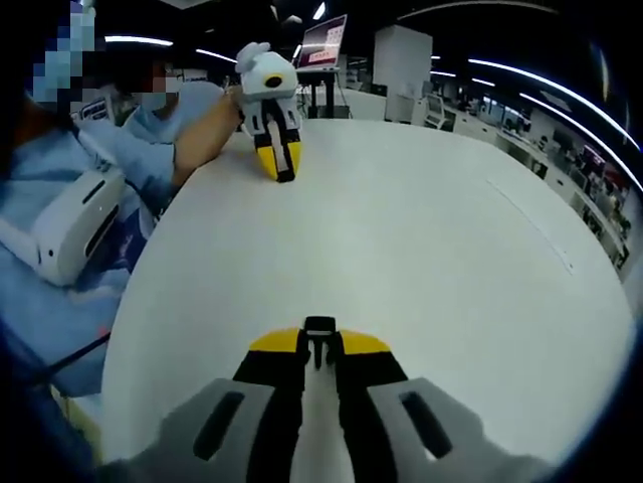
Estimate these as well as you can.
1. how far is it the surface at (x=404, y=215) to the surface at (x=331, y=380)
About 17.9 centimeters.
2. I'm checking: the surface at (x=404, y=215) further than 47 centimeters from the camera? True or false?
False.
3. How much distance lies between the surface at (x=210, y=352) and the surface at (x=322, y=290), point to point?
About 9.0 centimeters.
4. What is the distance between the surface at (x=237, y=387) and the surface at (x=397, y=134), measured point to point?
About 60.6 centimeters.
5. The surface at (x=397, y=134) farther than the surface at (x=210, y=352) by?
About 39.1 centimeters.
